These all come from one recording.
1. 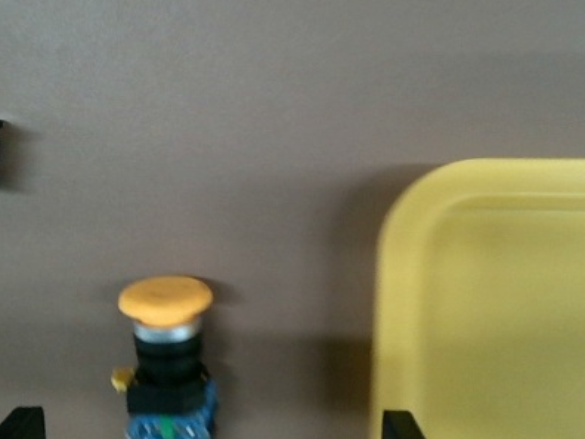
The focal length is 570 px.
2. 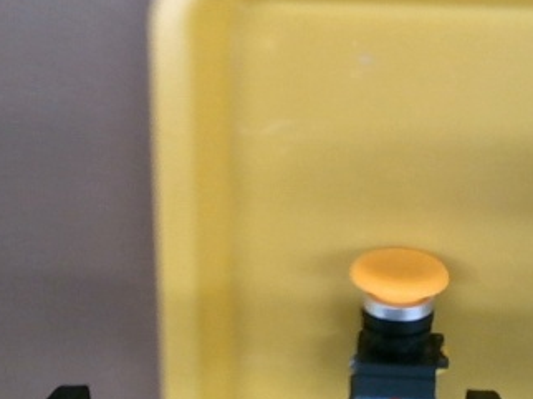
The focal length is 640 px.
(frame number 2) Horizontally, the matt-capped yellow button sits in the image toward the right.
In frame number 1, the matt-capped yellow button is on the left.
